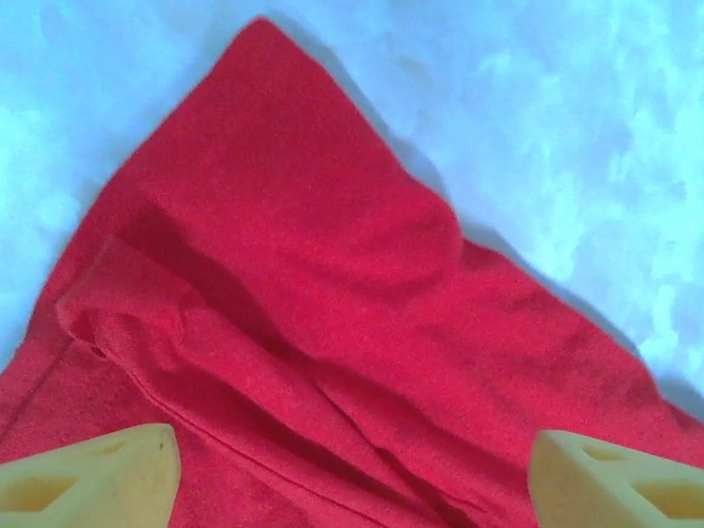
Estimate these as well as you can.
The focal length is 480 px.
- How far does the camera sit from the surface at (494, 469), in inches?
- Maybe 8.4 inches.
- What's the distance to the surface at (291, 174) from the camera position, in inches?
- Close to 6.8 inches.
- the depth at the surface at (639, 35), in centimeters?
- Close to 23.1 centimeters.
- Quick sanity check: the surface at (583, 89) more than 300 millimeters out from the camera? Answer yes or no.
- no
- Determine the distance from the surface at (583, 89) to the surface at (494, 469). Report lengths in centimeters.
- Estimated: 17.9 centimeters.
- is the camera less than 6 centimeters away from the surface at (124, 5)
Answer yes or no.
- no
